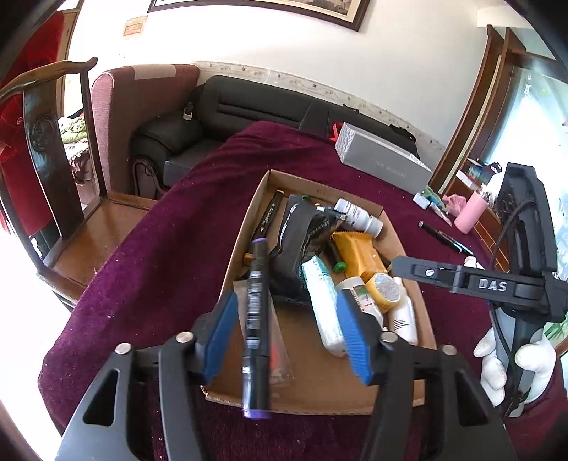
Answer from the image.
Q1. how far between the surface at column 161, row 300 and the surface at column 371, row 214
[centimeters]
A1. 32 centimeters

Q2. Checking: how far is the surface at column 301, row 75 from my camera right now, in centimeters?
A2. 132 centimeters

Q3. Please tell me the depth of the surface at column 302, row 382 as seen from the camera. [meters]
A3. 0.14 meters

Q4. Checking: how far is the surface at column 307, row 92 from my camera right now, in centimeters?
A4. 141 centimeters

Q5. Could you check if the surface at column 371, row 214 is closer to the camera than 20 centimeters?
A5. no

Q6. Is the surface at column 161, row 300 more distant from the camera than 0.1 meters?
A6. yes

